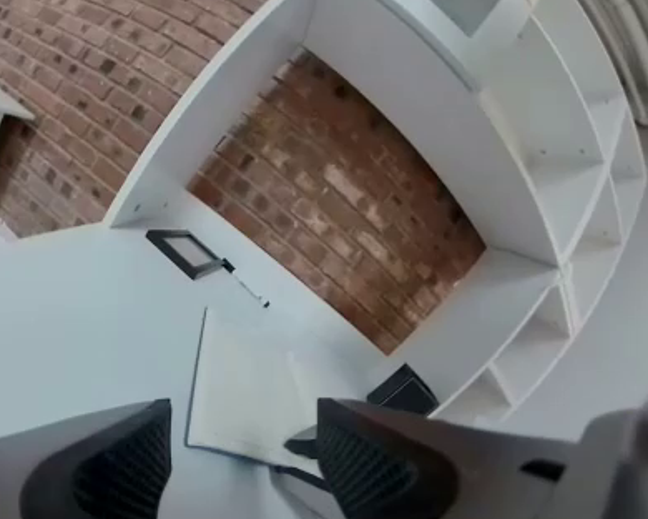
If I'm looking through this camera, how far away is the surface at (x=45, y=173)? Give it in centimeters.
It's 42.5 centimeters away.
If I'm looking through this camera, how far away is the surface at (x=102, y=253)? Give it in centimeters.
It's 22.0 centimeters away.
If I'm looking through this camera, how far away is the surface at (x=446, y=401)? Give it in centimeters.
It's 50.3 centimeters away.
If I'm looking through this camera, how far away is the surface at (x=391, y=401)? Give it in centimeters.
It's 47.7 centimeters away.
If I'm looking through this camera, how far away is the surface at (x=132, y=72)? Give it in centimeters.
It's 44.9 centimeters away.
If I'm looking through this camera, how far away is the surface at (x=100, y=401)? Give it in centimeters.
It's 10.6 centimeters away.
